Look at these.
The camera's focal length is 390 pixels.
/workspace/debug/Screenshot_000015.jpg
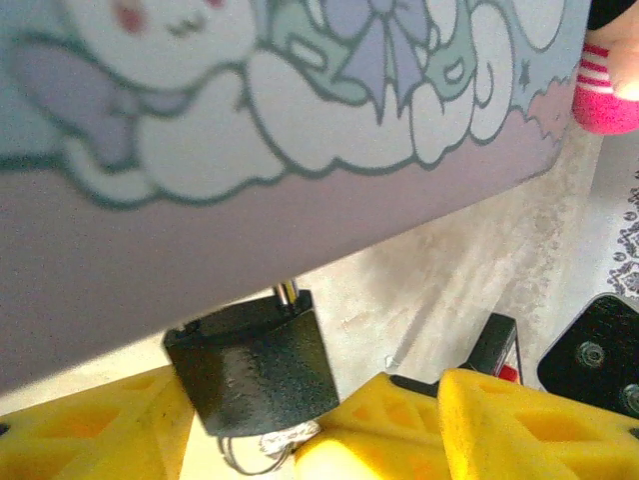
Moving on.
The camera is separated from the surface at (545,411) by 7 cm.
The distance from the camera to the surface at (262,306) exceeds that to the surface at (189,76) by 4 cm.
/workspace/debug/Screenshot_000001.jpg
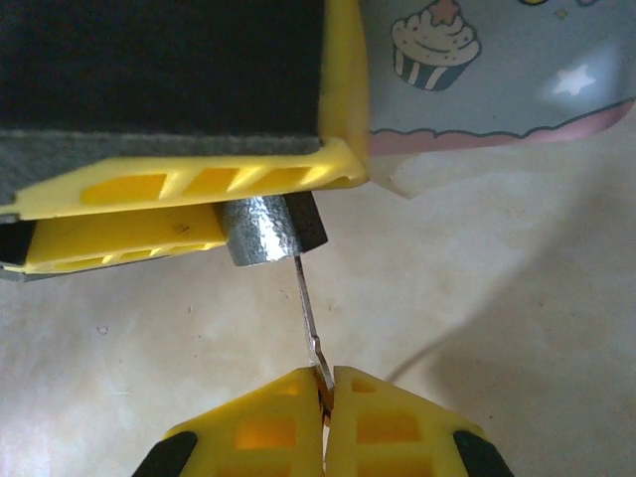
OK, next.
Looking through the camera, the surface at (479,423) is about 9 cm away.
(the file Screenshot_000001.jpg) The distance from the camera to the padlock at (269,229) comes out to 8 cm.
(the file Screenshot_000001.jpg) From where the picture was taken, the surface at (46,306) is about 19 cm away.
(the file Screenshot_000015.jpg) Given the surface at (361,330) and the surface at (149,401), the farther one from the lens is the surface at (361,330).
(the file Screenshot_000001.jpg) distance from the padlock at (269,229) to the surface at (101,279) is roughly 14 cm
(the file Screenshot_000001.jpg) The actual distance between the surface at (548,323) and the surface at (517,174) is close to 4 cm.
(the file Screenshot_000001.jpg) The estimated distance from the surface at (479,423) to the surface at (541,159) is 7 cm.
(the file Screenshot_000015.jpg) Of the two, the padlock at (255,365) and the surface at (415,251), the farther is the surface at (415,251).
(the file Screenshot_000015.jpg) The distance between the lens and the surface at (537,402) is 7 cm.
